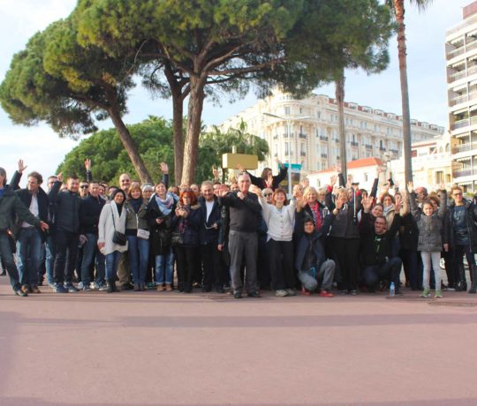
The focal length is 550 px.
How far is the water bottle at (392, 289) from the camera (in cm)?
930.5
